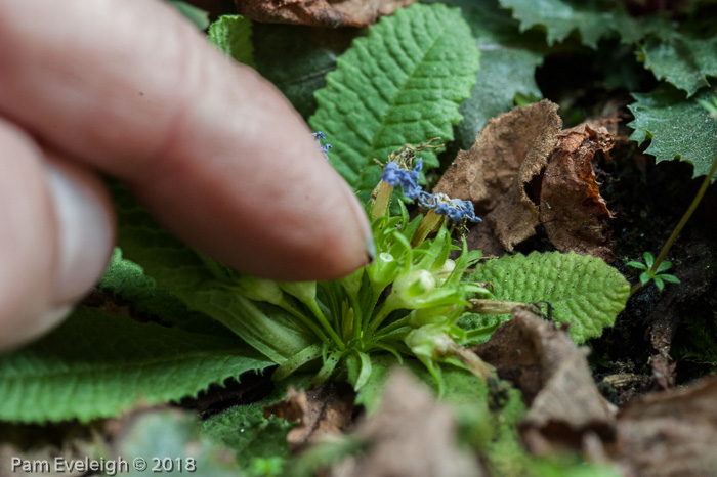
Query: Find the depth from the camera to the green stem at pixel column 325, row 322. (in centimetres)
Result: Roughly 11.7 cm.
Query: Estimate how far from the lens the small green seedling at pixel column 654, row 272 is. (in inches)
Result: Roughly 4.8 in.
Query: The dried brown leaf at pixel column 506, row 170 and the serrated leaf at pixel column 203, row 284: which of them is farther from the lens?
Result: The dried brown leaf.
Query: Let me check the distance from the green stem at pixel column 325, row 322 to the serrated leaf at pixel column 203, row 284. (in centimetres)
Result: Roughly 1.6 cm.
